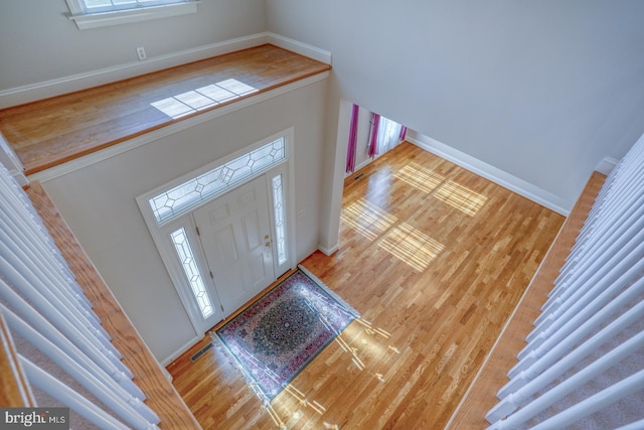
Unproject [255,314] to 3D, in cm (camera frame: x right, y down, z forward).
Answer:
(-90, 134, 430)

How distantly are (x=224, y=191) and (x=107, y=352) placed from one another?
2.32 metres

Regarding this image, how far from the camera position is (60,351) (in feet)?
2.37

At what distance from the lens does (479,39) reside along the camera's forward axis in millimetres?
2455

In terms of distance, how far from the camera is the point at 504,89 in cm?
249

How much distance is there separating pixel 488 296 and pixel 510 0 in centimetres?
385

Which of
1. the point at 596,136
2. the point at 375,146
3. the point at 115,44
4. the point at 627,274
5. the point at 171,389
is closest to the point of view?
the point at 627,274

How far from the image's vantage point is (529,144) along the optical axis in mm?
2551

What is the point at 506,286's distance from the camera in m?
4.88

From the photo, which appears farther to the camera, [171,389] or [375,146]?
[375,146]

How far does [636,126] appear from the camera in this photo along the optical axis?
2.05 metres

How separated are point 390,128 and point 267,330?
17.1 ft

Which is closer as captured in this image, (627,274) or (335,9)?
(627,274)

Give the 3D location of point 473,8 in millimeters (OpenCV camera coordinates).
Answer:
(1136, -1547, 2402)

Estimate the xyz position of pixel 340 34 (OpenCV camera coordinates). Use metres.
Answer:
(0.19, -1.83, 3.25)

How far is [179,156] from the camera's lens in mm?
2699

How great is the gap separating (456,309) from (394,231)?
1.67m

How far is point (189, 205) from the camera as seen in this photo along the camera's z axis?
3.04 metres

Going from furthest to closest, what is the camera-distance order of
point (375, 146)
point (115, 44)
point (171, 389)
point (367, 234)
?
point (375, 146) > point (367, 234) > point (115, 44) > point (171, 389)

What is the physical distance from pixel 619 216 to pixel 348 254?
13.7ft

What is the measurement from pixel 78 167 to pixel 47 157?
0.17 m

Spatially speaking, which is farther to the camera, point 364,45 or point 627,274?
point 364,45

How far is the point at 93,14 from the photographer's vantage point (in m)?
2.64
